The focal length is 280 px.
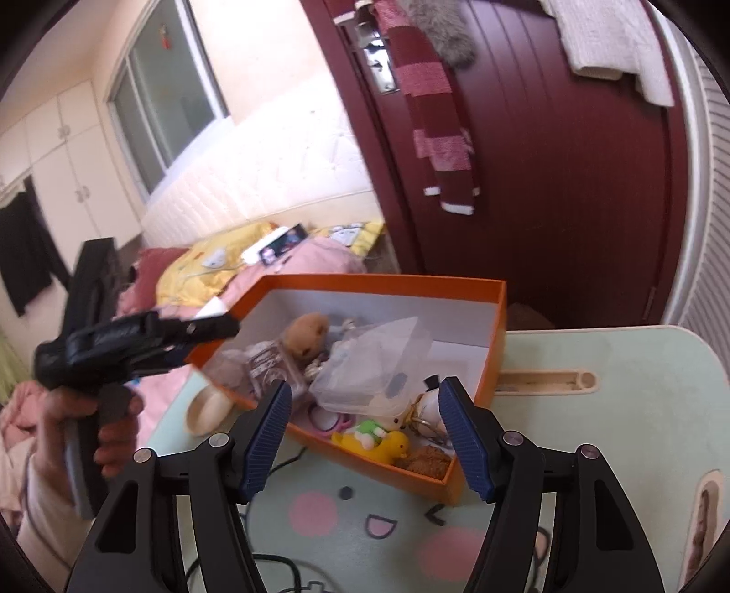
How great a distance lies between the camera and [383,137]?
0.567m

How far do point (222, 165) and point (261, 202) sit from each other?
0.230 meters

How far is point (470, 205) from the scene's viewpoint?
0.494m

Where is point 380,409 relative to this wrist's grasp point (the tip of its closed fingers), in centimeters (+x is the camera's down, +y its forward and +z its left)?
(2.5, 3.7, -0.9)

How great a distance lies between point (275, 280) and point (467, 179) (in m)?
0.400

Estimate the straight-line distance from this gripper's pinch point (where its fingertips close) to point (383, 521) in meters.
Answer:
0.091

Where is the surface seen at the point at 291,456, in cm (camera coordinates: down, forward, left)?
(11.3, 19.0, 5.6)

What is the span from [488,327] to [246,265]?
2.610 ft

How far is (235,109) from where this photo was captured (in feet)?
2.141

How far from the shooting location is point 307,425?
0.204 meters

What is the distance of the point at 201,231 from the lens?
1159 millimetres

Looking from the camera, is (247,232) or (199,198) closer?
(247,232)

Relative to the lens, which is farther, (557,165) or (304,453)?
(557,165)

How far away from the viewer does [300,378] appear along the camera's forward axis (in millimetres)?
218

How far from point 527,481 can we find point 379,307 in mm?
191

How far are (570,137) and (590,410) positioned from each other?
1.773ft

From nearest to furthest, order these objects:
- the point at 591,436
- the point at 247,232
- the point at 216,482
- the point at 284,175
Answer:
the point at 216,482 < the point at 591,436 < the point at 284,175 < the point at 247,232

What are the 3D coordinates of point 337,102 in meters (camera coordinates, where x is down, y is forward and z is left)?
(-0.498, 0.540, 0.065)

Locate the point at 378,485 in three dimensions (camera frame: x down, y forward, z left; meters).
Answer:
(0.112, 0.155, -0.009)

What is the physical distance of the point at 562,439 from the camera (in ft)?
0.429

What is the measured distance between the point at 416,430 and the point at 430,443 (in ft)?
0.042

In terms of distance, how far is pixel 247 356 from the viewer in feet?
0.769

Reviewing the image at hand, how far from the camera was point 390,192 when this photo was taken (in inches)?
25.36

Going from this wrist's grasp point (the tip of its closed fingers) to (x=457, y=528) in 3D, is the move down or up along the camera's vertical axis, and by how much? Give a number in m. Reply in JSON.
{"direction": "down", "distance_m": 0.086}

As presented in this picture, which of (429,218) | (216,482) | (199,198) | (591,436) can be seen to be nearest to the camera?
(216,482)

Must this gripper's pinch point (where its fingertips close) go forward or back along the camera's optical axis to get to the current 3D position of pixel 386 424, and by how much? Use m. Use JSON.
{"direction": "forward", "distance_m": 0.034}

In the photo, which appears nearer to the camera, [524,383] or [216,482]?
[216,482]
